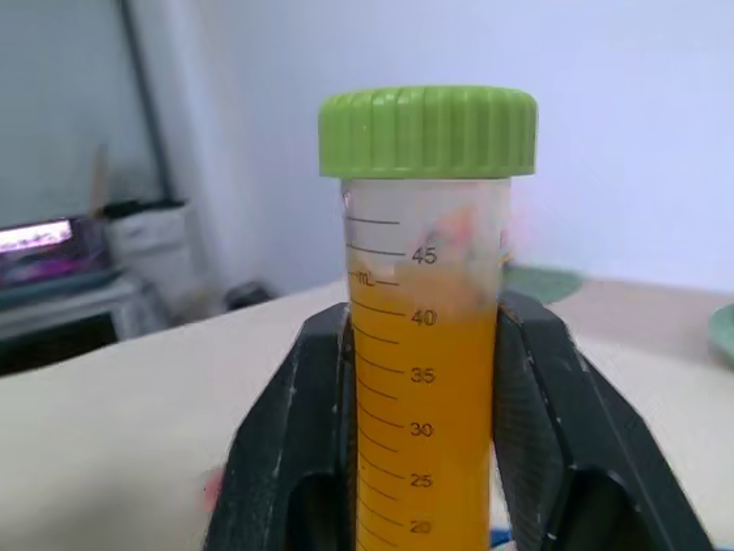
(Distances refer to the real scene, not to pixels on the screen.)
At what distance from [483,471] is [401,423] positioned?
0.063 feet

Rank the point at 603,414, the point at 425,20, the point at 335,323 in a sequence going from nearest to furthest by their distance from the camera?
the point at 603,414, the point at 335,323, the point at 425,20

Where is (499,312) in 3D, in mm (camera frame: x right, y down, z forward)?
(22, 6, 84)

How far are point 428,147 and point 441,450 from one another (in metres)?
0.047

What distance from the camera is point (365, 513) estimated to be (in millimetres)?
89

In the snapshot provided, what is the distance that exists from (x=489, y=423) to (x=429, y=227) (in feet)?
0.121

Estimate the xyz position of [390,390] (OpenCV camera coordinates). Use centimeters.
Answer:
(0.4, 1.8, 8.0)

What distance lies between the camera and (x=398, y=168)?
70mm

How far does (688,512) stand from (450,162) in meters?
0.049

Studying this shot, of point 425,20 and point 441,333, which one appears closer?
point 441,333

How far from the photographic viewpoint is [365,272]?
79 mm

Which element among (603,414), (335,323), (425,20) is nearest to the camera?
(603,414)

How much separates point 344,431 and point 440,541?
0.039 metres

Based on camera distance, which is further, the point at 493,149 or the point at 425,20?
the point at 425,20

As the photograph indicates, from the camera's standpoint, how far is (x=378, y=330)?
79mm

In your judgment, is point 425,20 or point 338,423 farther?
point 425,20

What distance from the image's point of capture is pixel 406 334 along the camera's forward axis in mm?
77

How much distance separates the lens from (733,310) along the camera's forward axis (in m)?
0.480

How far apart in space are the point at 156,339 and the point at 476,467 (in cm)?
76.3

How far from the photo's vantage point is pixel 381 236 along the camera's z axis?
75 mm

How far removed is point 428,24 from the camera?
80.8 cm

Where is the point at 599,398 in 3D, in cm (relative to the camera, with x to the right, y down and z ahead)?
(2.9, 1.5, 6.4)

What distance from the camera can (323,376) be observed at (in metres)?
0.071
